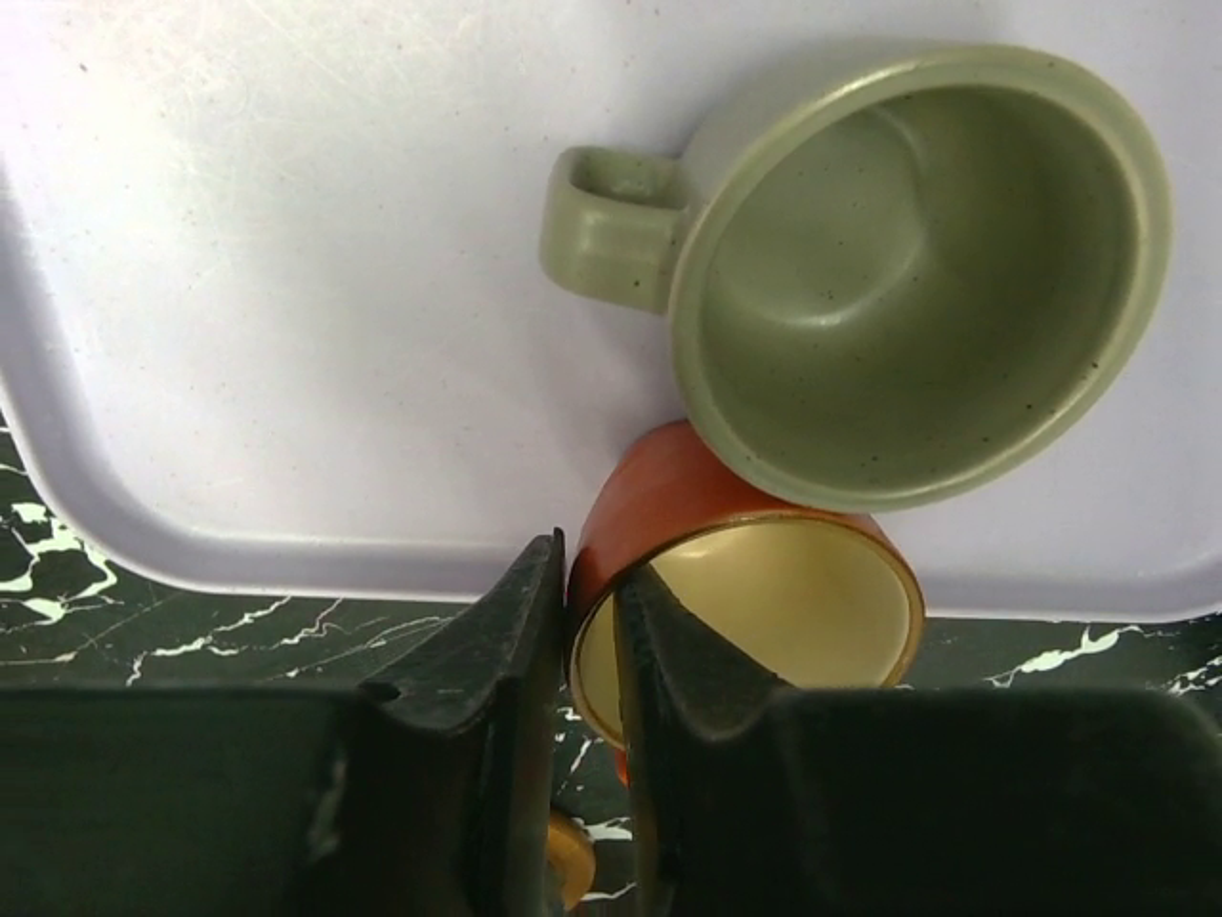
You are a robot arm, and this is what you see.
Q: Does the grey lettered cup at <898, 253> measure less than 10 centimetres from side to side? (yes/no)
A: yes
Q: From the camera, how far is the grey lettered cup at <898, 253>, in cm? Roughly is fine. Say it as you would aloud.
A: fourteen centimetres
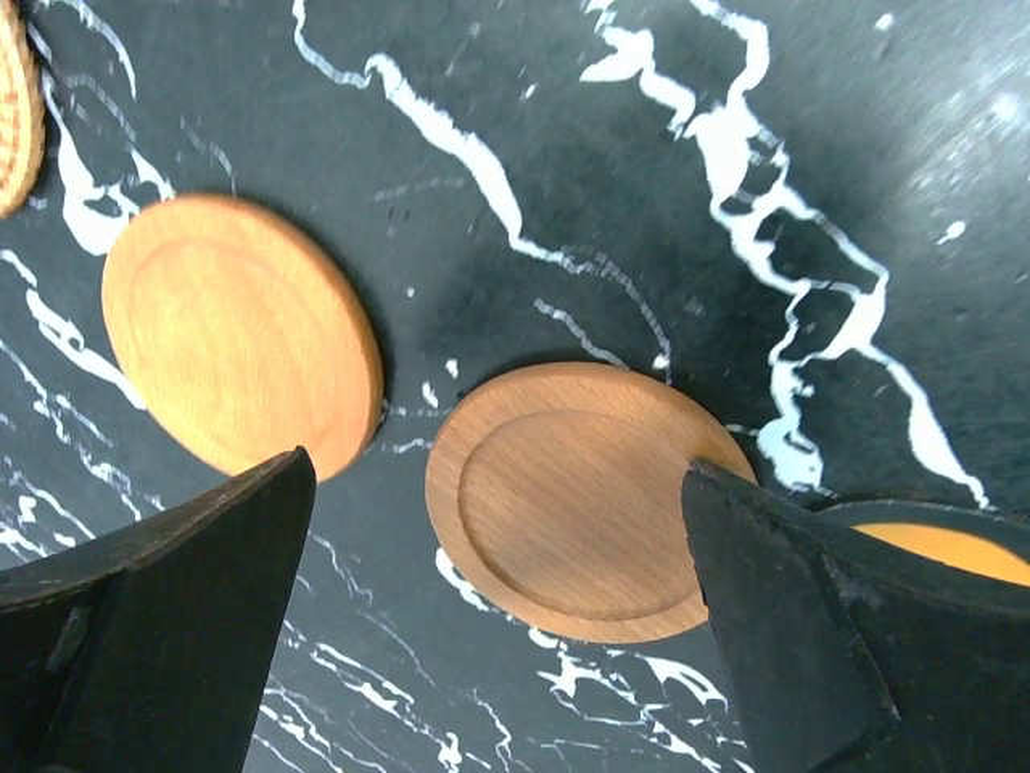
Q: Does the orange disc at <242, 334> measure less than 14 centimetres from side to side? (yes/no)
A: yes
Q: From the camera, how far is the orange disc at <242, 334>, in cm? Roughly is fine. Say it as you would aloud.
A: seventeen centimetres
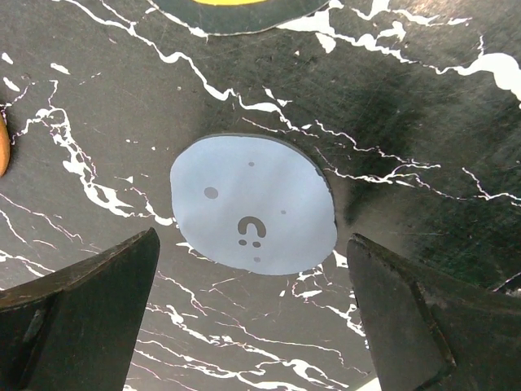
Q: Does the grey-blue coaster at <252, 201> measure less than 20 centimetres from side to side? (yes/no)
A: yes
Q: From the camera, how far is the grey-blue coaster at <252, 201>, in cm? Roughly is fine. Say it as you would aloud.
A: sixteen centimetres
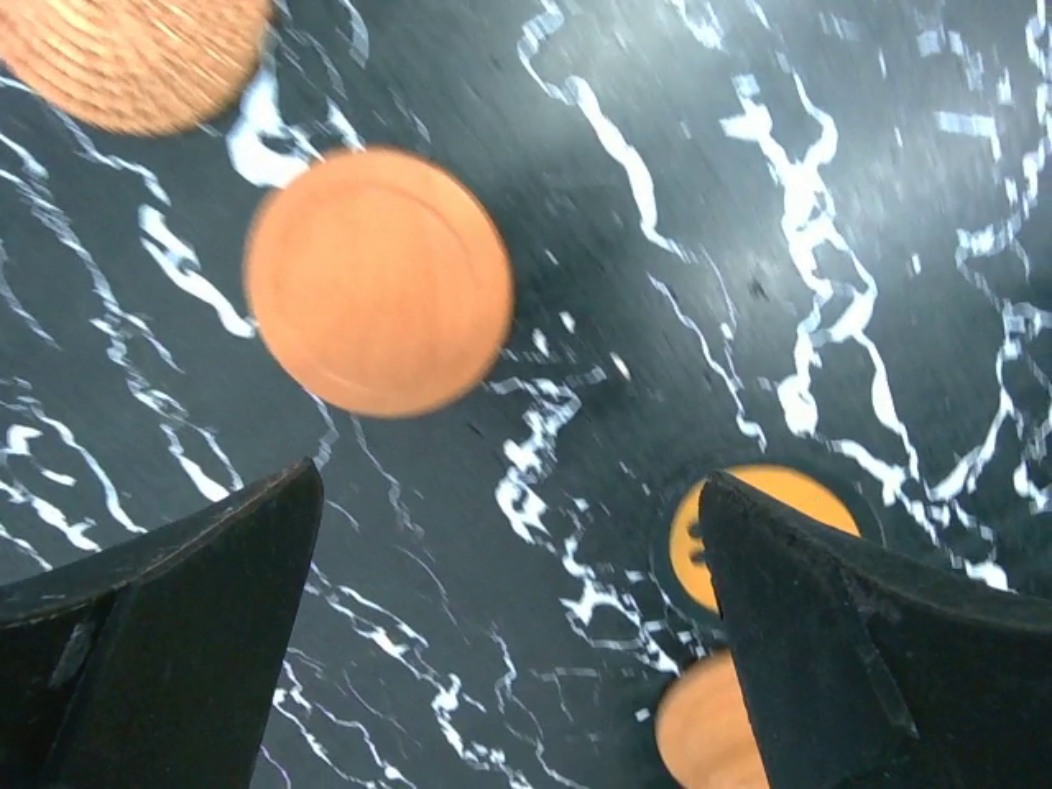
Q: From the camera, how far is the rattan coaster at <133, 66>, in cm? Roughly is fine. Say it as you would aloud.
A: twenty centimetres
